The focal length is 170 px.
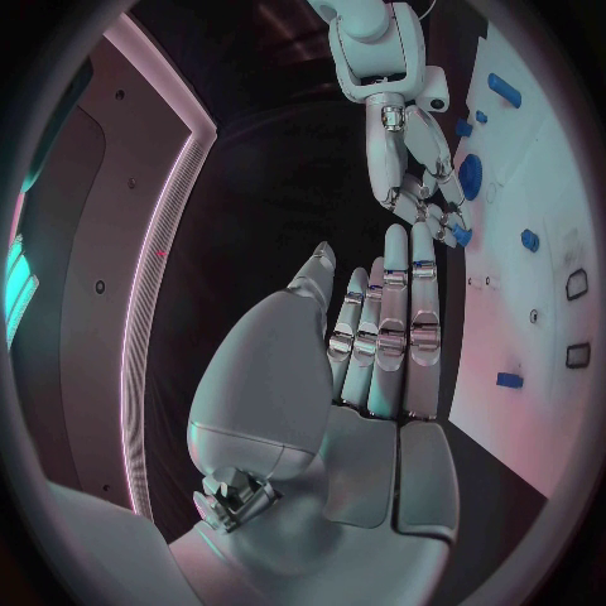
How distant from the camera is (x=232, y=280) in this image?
0.70 m

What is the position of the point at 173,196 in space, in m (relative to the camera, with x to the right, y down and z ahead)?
(-0.933, -0.614, 0.915)

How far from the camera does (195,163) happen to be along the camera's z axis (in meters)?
0.99

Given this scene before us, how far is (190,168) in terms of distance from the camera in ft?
3.17

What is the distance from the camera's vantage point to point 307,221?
0.64m

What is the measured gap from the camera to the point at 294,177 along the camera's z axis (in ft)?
2.29

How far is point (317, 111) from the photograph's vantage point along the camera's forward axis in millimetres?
735

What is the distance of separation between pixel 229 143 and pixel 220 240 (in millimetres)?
711

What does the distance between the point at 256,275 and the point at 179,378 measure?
24.28 inches

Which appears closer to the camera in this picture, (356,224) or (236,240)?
(356,224)

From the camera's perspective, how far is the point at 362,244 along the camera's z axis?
556 mm

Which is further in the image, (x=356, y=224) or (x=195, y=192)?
(x=195, y=192)

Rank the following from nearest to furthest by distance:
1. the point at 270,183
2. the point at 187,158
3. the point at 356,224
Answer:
the point at 356,224 → the point at 270,183 → the point at 187,158

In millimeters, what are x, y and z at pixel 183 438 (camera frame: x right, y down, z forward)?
(-641, 565, 667)

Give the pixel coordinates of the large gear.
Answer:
[469,174]

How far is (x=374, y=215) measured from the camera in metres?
0.56

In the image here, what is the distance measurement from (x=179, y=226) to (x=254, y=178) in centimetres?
63.9

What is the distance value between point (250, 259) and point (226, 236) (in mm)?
206
